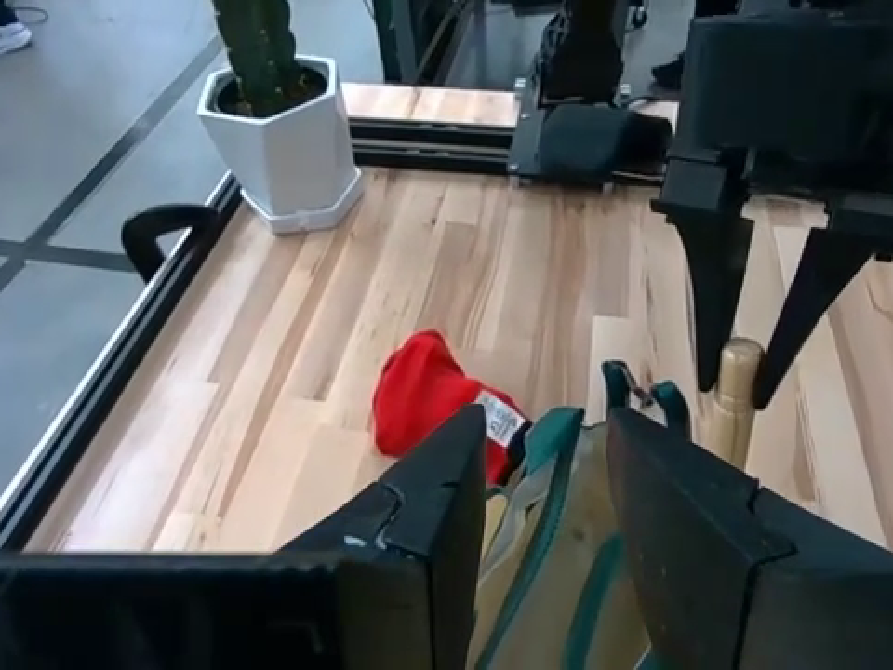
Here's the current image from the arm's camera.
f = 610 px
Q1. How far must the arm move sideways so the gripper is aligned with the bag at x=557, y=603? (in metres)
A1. 0.020 metres right, more or less.

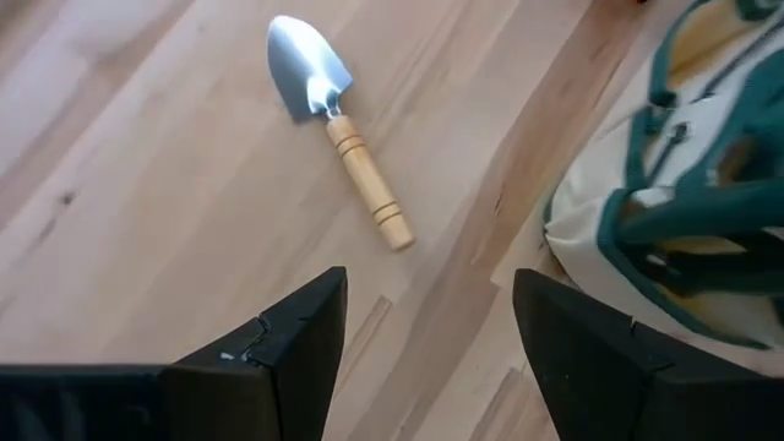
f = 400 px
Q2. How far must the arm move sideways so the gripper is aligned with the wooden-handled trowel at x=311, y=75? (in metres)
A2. 0.065 metres left, more or less.

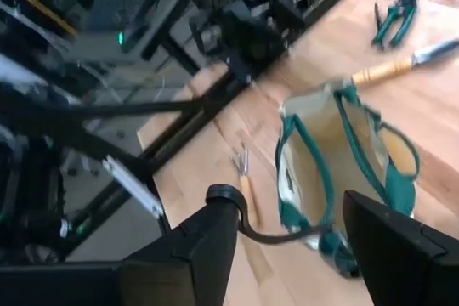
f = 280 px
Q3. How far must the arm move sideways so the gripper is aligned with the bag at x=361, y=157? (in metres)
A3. 0.076 metres right, more or less.

